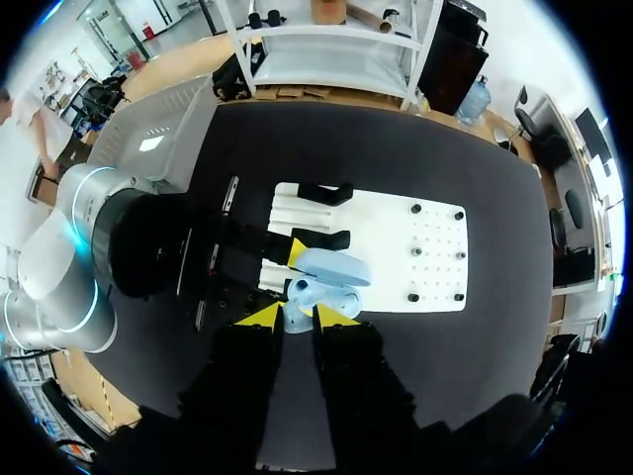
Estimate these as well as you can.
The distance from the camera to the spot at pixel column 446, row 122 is 118.7 centimeters.
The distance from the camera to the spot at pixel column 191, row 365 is 23.1 centimeters.
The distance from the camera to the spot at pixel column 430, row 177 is 28.3 centimeters.
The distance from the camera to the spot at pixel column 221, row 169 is 30.9 centimeters.
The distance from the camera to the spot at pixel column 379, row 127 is 31.3 centimeters.
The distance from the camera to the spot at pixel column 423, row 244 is 25.3 centimeters.
